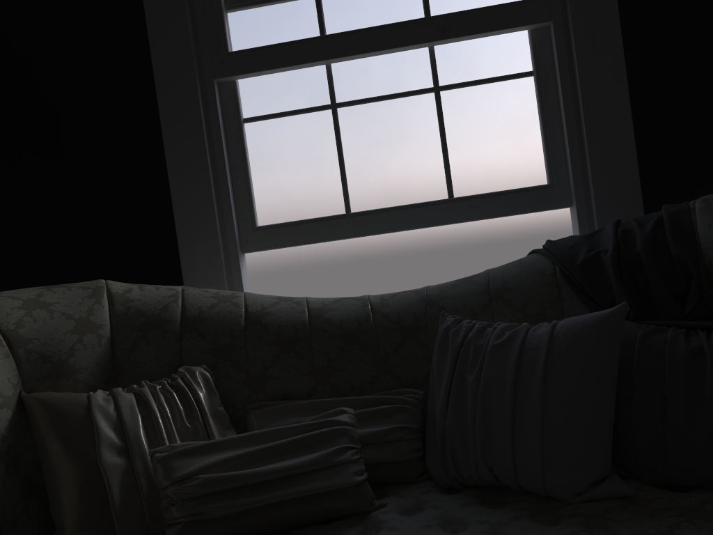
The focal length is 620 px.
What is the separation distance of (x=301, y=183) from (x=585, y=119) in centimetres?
115

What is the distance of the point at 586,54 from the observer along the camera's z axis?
2.35 metres

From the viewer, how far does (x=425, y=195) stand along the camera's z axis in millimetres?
2543

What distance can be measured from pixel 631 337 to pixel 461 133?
48.2 inches

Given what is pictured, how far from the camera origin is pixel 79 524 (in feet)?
4.89

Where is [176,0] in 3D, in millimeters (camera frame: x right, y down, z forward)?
(-731, -1134, 2506)

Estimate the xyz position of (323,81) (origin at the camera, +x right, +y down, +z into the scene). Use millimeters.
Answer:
(-138, -826, 2568)

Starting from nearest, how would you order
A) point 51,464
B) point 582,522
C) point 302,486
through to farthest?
point 582,522
point 302,486
point 51,464

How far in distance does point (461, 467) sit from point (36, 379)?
1.20 m

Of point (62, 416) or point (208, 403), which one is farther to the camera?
point (208, 403)

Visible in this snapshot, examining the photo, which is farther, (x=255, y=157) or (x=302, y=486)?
(x=255, y=157)

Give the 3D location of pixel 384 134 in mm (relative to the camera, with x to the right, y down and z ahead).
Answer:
(117, -599, 2551)

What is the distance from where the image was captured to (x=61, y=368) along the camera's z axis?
5.82ft

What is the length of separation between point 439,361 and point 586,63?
138 cm

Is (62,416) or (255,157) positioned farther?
(255,157)

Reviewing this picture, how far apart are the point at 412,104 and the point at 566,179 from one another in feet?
2.26

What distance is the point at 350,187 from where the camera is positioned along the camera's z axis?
2.57m

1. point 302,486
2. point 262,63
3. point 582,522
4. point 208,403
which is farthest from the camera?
point 262,63

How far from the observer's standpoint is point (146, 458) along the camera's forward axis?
1.58 m

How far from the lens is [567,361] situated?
1.50 metres

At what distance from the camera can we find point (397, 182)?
101 inches

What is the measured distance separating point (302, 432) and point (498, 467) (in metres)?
0.50

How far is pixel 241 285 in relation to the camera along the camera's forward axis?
2.55 meters
